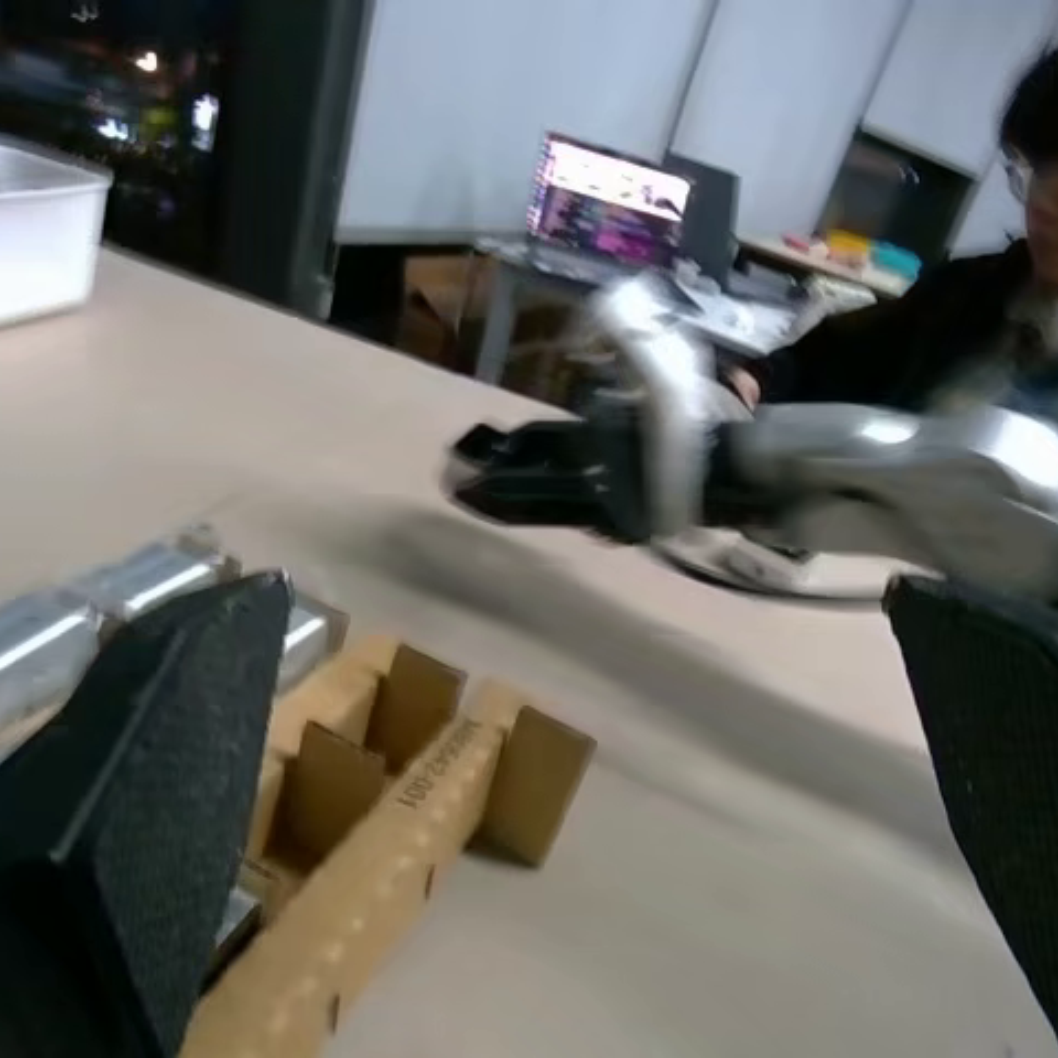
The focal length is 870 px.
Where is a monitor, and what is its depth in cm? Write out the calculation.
Pixel: (605, 203)
Edges: (535, 184), (682, 222)
Size in pixels = √((682 − 535)² + (222 − 184)²) = 152 px
Physical size ≈ 28.4 cm
Depth = focal length × physical size / size in pixels = 870 × 28.4 / 152 = 162.6 cm
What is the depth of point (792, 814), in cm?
32.0
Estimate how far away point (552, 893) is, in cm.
26.1
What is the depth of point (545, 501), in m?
0.38
